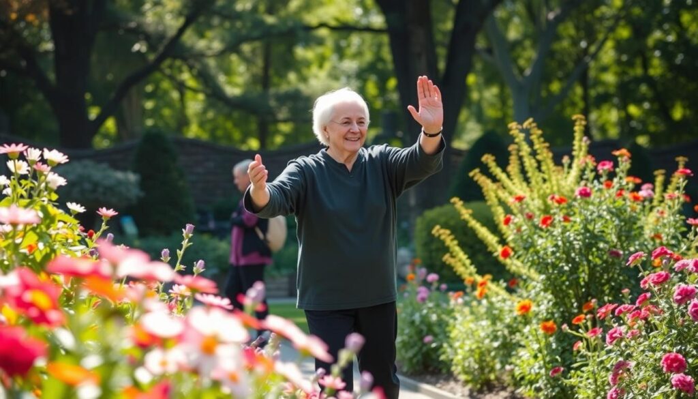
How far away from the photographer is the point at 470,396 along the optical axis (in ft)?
51.2

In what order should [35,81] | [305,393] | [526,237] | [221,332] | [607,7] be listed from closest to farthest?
[221,332] → [305,393] → [526,237] → [35,81] → [607,7]

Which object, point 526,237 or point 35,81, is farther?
point 35,81

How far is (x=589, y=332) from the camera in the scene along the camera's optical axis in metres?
11.4

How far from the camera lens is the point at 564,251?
13.7 metres

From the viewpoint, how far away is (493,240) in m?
16.1

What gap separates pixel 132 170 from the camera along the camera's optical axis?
44250 mm

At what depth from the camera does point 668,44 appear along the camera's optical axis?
211 feet

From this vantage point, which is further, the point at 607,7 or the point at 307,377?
the point at 607,7

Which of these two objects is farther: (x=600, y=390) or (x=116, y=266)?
(x=600, y=390)

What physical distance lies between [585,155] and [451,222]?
1687cm

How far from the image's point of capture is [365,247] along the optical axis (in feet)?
31.8

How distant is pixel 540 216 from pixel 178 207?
2951 cm

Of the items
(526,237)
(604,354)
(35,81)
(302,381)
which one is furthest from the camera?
(35,81)

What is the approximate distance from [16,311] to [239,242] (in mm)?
15504

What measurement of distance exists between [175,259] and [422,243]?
3.97m

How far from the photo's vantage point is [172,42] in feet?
166

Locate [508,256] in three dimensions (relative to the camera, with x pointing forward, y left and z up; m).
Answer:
(14.65, -1.06, -0.38)

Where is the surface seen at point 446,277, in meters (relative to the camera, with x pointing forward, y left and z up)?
(32.44, -1.43, -1.15)

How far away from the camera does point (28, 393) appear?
169 inches

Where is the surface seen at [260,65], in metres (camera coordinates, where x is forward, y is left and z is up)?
(72.12, 2.89, 4.38)

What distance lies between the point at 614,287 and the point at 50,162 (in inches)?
267

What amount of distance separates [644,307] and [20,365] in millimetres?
7546
